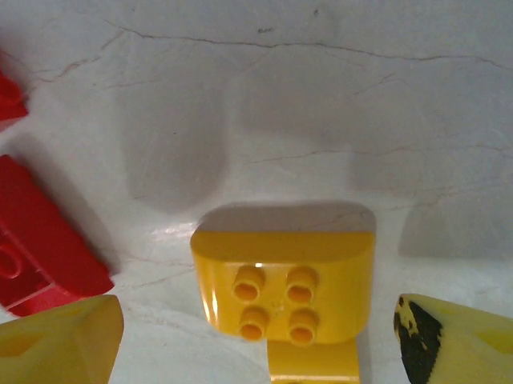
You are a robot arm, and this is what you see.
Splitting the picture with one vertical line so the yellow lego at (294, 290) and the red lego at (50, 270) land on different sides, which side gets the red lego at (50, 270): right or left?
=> left
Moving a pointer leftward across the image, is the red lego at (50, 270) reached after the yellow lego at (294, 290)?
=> yes
